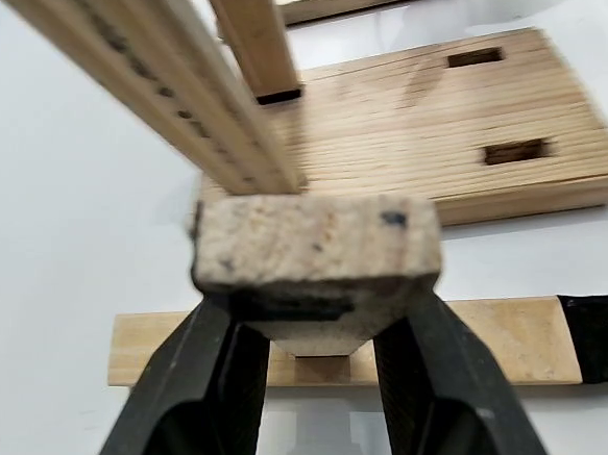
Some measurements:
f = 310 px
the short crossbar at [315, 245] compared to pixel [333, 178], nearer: the short crossbar at [315, 245]
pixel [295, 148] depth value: 0.19 m
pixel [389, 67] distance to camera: 0.21 m
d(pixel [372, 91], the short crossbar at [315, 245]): 0.18 m
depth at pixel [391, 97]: 0.20 m
